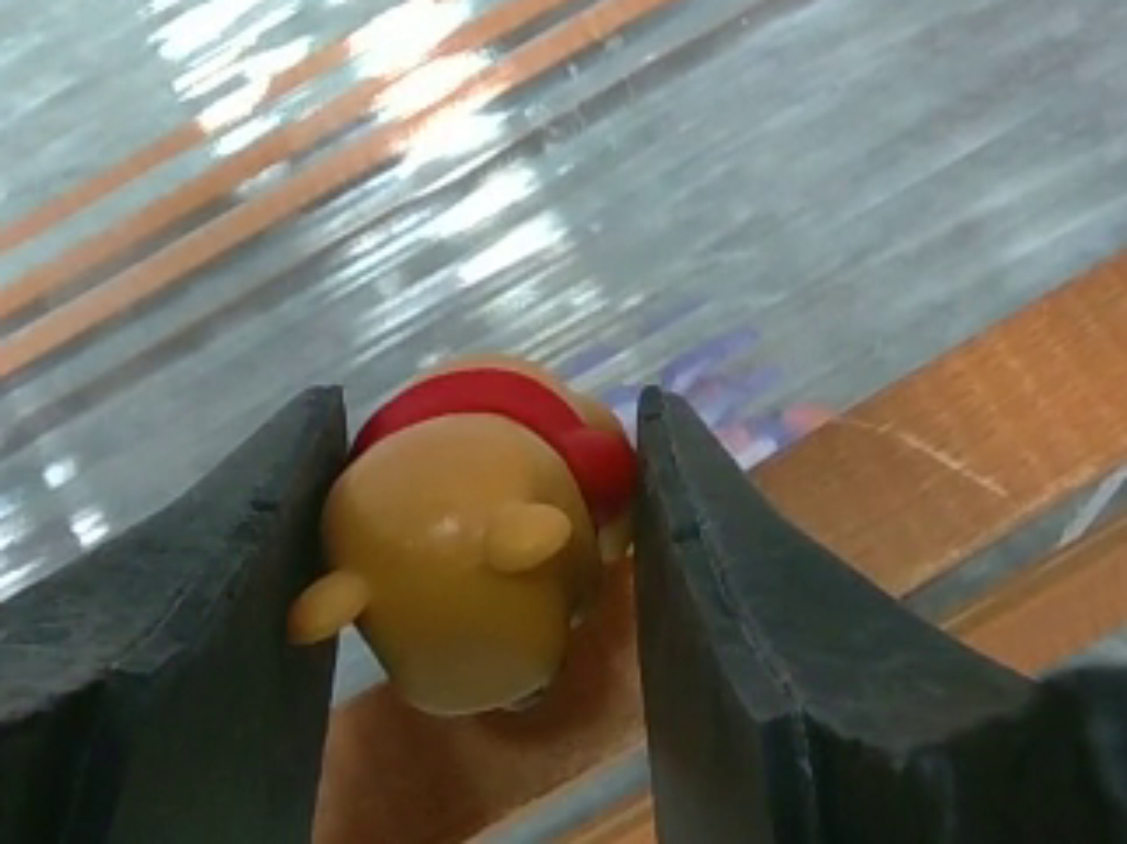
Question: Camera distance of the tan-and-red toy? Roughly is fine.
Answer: 12 cm

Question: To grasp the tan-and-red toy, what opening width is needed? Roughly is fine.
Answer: 3 cm

